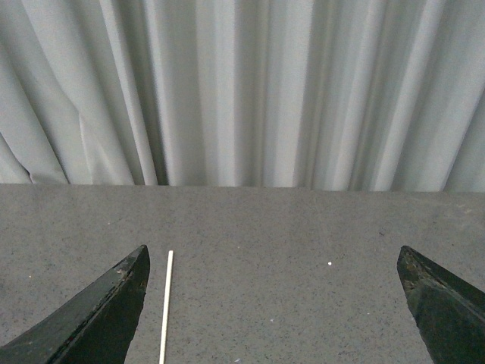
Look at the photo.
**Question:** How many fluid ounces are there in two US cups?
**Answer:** There are 16 US fluid ounces in two US cups.

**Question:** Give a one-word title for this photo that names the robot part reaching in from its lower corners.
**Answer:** Gripper

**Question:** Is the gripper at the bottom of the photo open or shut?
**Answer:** Open, with its fingers apart

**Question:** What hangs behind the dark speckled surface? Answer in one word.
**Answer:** Curtain

**Question:** What move do the gripper fingers need, in their own frame, to reach the chopstick near x=165, y=304, in m? Format: JSON Positive means right and up and forward.
**Answer:** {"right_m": -0.11, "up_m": -0.27, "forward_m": 0.20}

